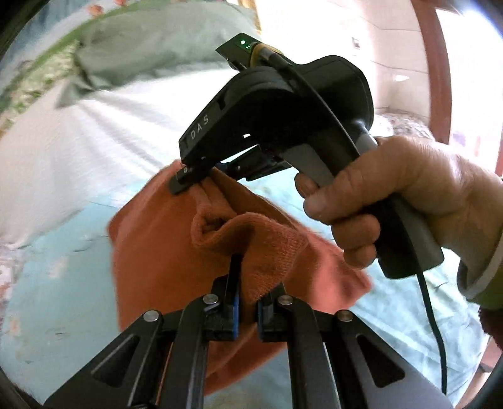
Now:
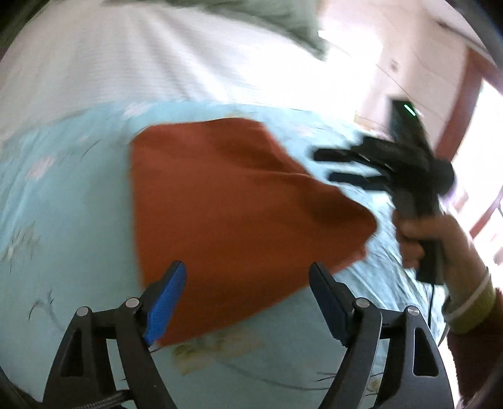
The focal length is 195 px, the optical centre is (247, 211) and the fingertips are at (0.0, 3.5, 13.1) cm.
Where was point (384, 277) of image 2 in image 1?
[401, 302]
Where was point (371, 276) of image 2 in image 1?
[383, 308]
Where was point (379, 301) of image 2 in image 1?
[397, 335]
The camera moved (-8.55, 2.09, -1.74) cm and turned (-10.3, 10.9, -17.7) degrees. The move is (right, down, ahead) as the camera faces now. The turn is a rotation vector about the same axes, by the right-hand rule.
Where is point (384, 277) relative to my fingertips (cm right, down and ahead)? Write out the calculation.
In image 1: (401, 302)
Lens distortion: too large to triangulate
Depth ≈ 21.0 cm
Right of the camera ≈ 18.9 cm
Down from the camera ≈ 9.2 cm
Offset = (right, down, depth) - fingertips = (18.9, 9.2, 21.0) - (0.0, 3.5, 13.1) = (18.9, 5.7, 7.9) cm
Between the fingers? no
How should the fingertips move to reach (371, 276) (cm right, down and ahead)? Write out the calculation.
In image 1: (383, 308)
Lens distortion: too large to triangulate
Depth ≈ 20.8 cm
Right of the camera ≈ 16.3 cm
Down from the camera ≈ 8.6 cm
Offset = (right, down, depth) - fingertips = (16.3, 8.6, 20.8) - (0.0, 3.5, 13.1) = (16.3, 5.1, 7.7) cm
Between the fingers? no
